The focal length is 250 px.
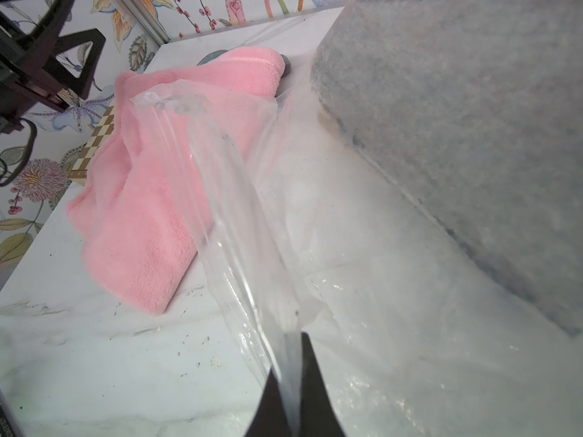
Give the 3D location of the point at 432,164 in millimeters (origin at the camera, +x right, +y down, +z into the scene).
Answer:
(85, -31, 145)

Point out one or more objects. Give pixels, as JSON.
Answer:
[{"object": "vacuum bag", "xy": [223, 196]}]

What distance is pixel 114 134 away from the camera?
1.099 feet

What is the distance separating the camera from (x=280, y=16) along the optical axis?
0.496 meters

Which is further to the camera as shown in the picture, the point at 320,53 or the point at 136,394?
the point at 136,394

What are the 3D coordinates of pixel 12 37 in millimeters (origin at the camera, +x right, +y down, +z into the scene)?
(-245, -148, 210)

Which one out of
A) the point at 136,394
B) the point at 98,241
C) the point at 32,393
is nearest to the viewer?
the point at 136,394

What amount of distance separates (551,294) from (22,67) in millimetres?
418

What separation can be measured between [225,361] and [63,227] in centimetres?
45.3

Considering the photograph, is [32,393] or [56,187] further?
[56,187]

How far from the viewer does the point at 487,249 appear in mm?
137

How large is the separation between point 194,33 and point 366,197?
649 millimetres

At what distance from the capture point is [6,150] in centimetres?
49.0

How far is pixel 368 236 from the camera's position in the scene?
241 mm

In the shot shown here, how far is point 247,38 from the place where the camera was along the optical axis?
1.566 feet

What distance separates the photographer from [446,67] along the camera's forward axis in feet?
0.462

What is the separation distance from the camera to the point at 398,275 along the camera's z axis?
218 millimetres

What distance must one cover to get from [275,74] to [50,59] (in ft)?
0.832
